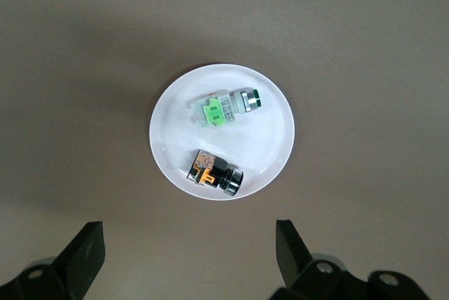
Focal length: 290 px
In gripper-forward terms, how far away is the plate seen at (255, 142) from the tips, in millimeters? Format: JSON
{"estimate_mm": 227}
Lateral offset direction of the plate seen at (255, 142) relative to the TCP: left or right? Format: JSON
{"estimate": "right"}
